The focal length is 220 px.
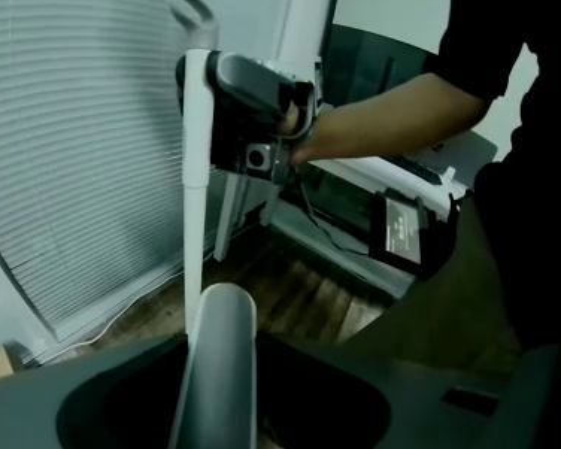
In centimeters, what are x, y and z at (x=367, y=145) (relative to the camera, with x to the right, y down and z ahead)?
(11.5, -10.1, 28.8)

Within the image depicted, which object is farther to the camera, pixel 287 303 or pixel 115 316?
pixel 287 303

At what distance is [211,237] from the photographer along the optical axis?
117.8 centimetres

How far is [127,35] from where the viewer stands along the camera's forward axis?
1.127 ft

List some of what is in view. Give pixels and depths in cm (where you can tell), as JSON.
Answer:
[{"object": "thick grey handle", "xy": [217, 422]}, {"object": "thin white pole", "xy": [191, 199], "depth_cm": 17.2}]

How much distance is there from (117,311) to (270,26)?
134.3cm

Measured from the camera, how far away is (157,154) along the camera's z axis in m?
0.617

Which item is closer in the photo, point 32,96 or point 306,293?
point 32,96

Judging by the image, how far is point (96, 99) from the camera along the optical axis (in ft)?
1.181

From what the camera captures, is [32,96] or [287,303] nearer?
[32,96]

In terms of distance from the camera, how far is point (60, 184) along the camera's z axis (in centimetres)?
37.2

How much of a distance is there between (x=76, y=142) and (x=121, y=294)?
25.30 inches

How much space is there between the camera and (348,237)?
1635 mm

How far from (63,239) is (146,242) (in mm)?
333

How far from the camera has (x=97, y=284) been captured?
2.016 ft

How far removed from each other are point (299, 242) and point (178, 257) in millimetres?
825

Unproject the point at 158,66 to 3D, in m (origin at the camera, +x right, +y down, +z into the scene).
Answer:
(-0.295, -0.427, 0.464)

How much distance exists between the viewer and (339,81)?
989 mm
